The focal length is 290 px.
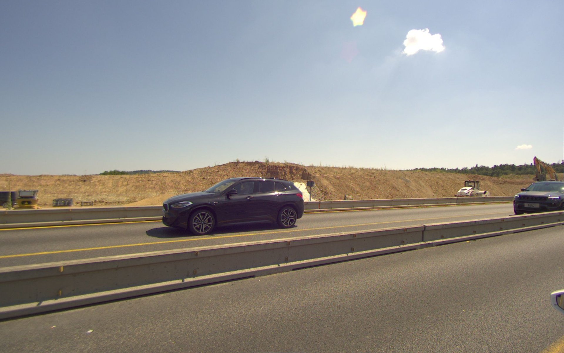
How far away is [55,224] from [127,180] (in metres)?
43.7

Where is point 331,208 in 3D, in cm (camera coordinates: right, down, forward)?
(238, 142, 1453)

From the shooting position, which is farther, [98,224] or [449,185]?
[449,185]

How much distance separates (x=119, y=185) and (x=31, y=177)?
12.1 meters

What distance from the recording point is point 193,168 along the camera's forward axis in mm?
52170

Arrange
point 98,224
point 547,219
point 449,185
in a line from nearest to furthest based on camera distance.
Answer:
point 98,224, point 547,219, point 449,185

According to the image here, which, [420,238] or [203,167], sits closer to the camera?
[420,238]

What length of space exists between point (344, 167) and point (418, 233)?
165 feet

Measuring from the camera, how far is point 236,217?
8143 millimetres

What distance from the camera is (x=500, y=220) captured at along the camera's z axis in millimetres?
8809

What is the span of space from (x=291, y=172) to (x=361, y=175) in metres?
14.5

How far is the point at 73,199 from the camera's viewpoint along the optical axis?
1628 inches

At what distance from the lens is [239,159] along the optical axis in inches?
2105

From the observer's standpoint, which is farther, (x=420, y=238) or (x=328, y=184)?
(x=328, y=184)

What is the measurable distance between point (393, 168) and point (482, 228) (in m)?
59.0

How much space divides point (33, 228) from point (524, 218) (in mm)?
15061

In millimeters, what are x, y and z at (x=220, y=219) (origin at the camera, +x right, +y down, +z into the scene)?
(-1769, 1084, 8004)

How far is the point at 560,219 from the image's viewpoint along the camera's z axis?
11102mm

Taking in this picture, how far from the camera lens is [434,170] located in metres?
71.4

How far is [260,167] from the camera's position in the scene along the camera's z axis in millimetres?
50361

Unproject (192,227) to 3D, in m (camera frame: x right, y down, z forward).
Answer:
(-2.64, 1.36, 8.34)

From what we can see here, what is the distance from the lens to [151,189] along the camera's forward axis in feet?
153

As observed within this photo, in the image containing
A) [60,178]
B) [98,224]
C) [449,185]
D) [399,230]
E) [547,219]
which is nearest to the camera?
[399,230]
